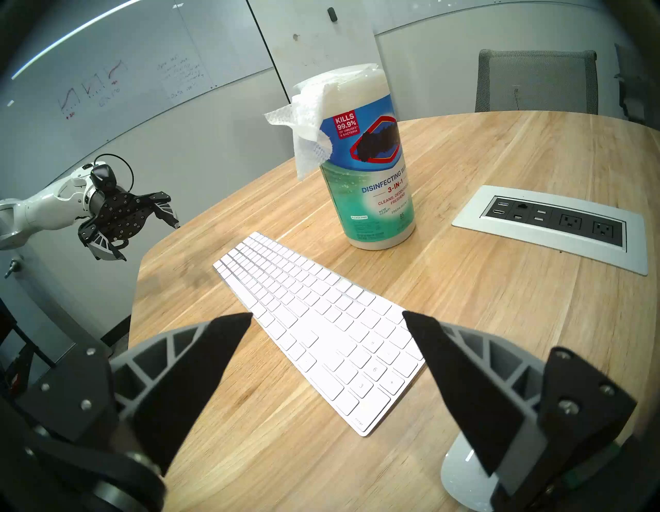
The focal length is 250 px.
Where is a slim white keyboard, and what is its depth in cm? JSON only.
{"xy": [347, 338], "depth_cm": 25.0}
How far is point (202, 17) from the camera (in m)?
1.482
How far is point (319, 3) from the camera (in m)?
1.722
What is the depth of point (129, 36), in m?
1.236
